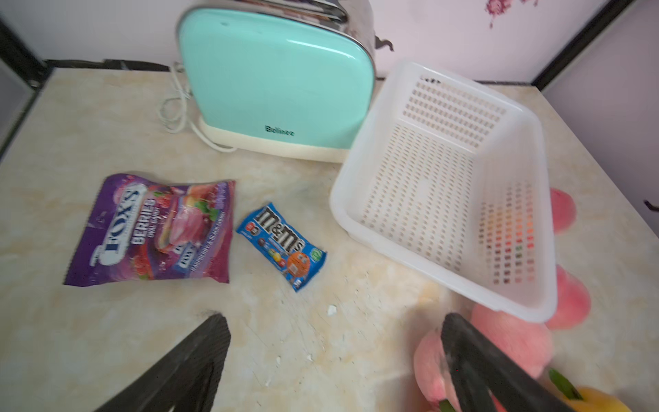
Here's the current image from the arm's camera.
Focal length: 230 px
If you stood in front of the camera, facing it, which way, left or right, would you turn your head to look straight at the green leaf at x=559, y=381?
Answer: Left.
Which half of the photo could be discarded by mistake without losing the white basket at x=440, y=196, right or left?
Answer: Left.
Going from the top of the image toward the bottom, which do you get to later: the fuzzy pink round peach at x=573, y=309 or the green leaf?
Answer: The green leaf.
